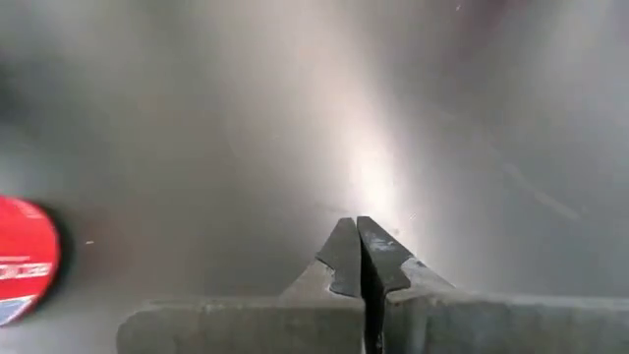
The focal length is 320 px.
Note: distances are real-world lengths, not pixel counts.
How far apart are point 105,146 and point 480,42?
0.810ft

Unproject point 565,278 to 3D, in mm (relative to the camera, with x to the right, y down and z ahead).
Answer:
(142, 58, 181)

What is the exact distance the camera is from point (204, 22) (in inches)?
8.07

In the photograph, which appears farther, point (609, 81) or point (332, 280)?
point (609, 81)

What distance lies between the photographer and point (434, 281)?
64 millimetres

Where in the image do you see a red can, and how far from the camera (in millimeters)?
(19, 261), 137 millimeters

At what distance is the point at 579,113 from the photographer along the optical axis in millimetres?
208

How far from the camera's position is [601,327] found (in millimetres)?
35

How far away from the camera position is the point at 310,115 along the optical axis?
195 mm

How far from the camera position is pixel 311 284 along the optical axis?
6.2 cm

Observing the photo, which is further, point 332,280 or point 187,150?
point 187,150

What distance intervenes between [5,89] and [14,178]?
0.184ft

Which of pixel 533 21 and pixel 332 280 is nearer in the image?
pixel 332 280

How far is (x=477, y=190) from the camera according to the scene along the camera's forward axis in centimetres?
19.1

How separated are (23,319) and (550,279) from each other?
283 millimetres

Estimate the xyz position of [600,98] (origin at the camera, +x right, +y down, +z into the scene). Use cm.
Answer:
(18.9, -5.3, 21.2)

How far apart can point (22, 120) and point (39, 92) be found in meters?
0.02

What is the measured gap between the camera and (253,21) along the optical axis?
20.8 cm
